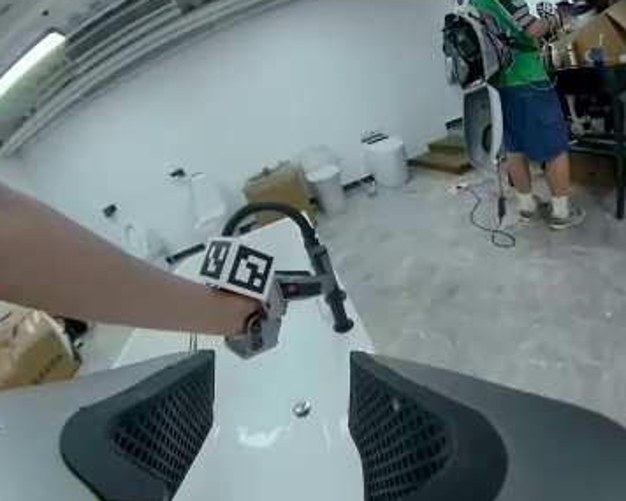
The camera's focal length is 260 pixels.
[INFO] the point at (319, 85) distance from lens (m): 2.8
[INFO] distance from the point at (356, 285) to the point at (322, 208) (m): 1.5
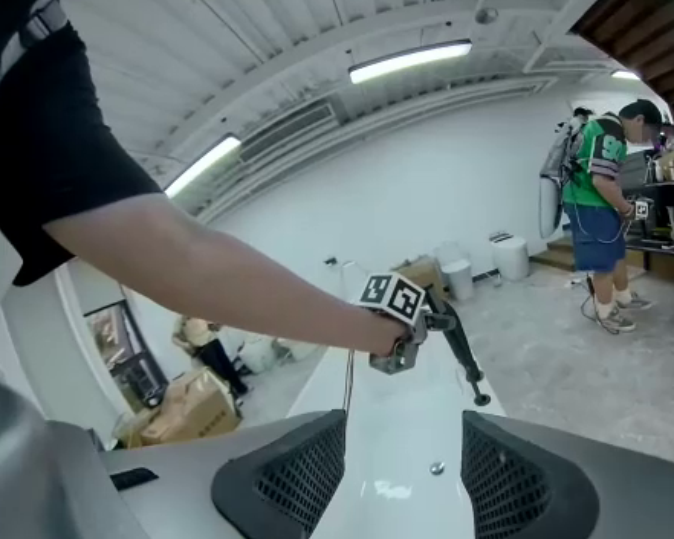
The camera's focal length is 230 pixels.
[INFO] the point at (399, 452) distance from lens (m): 0.8
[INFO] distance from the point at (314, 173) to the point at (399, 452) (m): 3.5
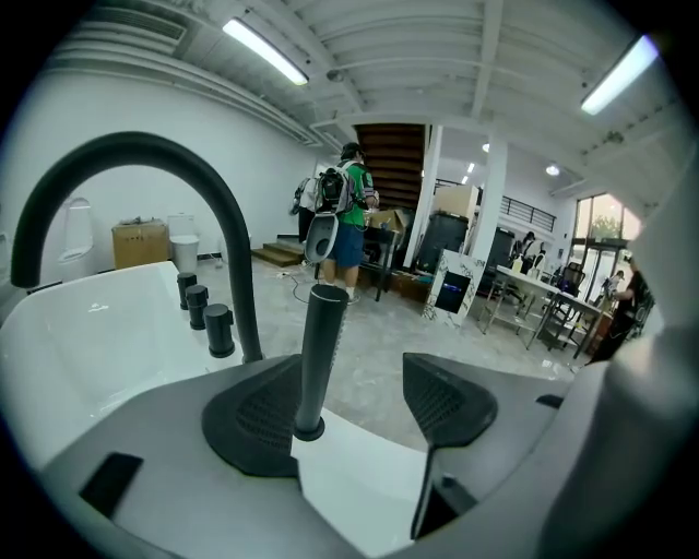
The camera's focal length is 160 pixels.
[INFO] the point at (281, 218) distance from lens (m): 3.3
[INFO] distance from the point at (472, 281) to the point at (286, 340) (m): 1.8
